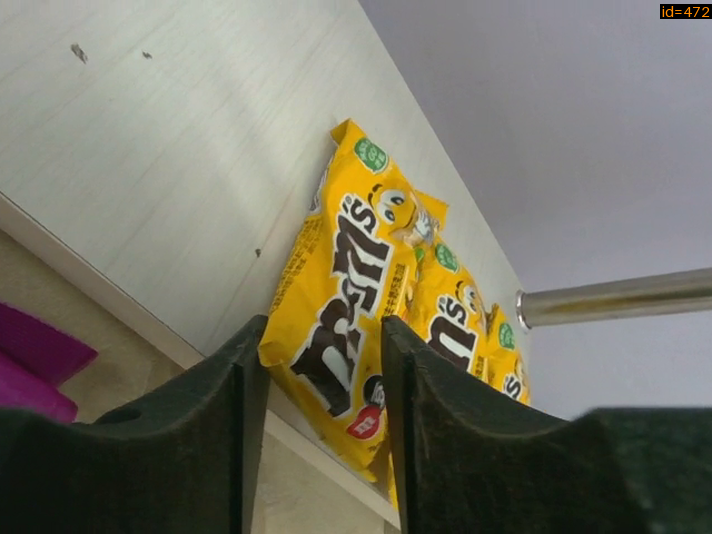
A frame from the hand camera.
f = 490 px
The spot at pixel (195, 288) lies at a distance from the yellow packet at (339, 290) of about 0.043 metres.
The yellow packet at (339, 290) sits 0.147 metres from the camera.
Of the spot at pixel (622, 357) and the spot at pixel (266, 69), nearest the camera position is the spot at pixel (266, 69).
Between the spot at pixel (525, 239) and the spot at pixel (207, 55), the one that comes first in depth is the spot at pixel (207, 55).
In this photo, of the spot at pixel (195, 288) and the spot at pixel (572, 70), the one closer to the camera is the spot at pixel (195, 288).
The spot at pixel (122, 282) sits 0.119 metres from the camera.
